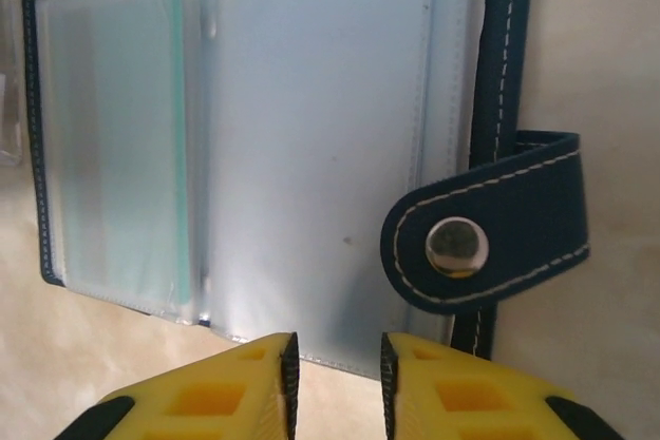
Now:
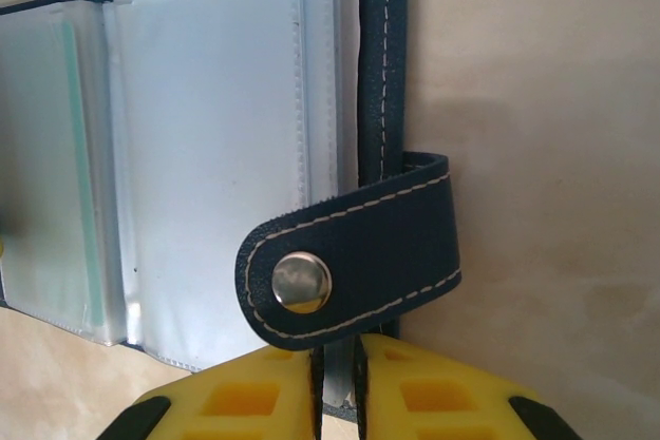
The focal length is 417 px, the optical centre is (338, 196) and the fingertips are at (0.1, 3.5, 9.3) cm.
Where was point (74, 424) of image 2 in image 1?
[102, 381]
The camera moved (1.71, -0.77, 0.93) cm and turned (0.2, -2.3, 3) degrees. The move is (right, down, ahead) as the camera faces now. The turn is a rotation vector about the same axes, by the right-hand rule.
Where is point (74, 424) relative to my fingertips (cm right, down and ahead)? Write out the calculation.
Same point in image 1: (102, 381)
Lens distortion: small
With the camera's turn undone = (102, 381) rotated by (-0.2, 2.3, -3) degrees = (133, 390)
Disparity in x = 133 - 74 = 59 px
Pixels from centre = 133 - 338 = -205 px
Depth = (focal length · move right - pixels from centre · move ahead) / disparity = (417 · 1.71 - (-205) · 0.93) / 59 = (713.07 - (-190.65)) / 59 = 903.72 / 59 = 15.3 cm
Right of the camera ≈ -9.8 cm
Down from the camera ≈ 8.5 cm
Offset = (right, down, depth) - fingertips = (-9.8, 8.5, 15.3) - (0.1, 3.5, 9.3) = (-9.9, 5.0, 6.0) cm
Would closing now pinch that exact spot? no
